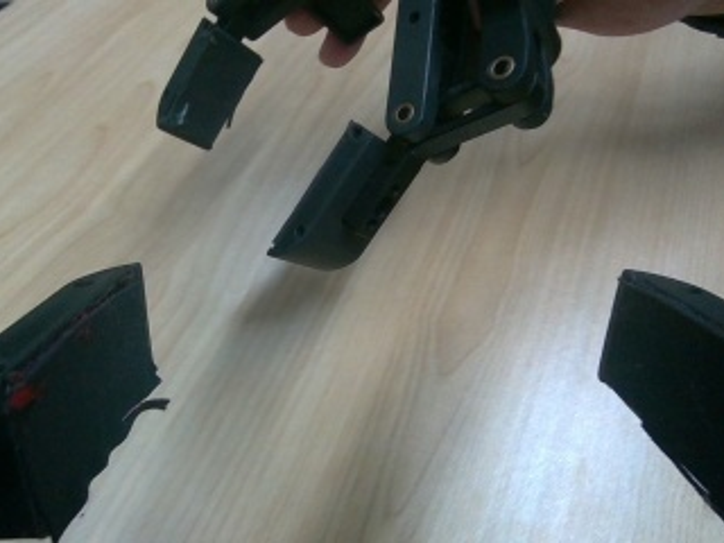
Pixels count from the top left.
The point at (720, 431) and the point at (317, 98): how much farther off is the second one?
[a] 10.2 cm
[b] 47.0 cm
[c] 21.9 cm
[d] 4.8 cm

c

The point at (632, 358) and the point at (664, 127): how much farther off is the second one?
[a] 28.3 cm
[b] 20.2 cm

b

The point at (374, 157) and the point at (492, 476): how much farther off is the second one?
[a] 9.3 cm
[b] 6.6 cm
[c] 4.7 cm

b

Please determine how far apart the point at (374, 157) and the point at (632, 358) are.
[a] 6.9 cm
[b] 4.7 cm
[c] 2.2 cm
[d] 3.2 cm

a

